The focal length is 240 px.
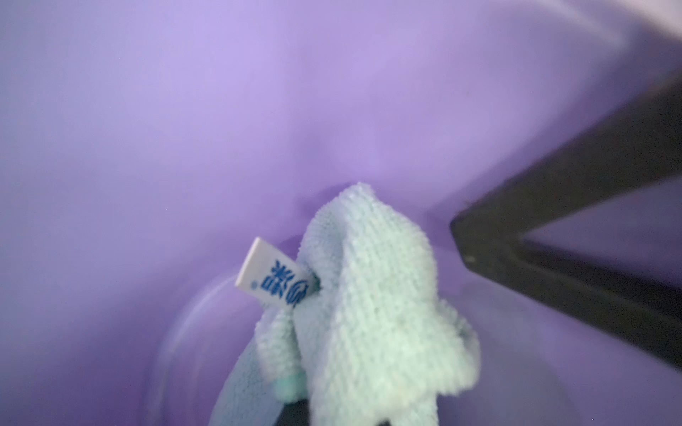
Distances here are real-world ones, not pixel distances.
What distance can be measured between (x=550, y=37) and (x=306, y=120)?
0.161 ft

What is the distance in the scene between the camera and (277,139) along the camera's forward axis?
0.203ft

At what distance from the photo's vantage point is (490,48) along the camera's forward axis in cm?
4.4

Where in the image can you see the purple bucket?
(185, 110)

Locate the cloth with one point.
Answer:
(372, 314)

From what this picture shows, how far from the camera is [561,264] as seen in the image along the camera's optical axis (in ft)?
0.20

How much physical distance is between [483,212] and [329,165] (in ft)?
0.15

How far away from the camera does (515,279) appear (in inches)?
2.62

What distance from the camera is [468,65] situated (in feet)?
0.15

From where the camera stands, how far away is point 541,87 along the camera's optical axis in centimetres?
4.5

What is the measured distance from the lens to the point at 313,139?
0.06 metres

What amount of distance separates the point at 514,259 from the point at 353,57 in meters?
0.06

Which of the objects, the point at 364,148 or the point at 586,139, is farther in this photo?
the point at 364,148

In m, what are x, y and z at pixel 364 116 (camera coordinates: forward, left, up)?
(0.057, -0.007, 0.021)

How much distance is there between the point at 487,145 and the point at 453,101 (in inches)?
0.47

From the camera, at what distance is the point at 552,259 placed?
0.202 ft

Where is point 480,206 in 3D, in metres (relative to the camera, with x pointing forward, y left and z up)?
(0.068, -0.041, 0.001)
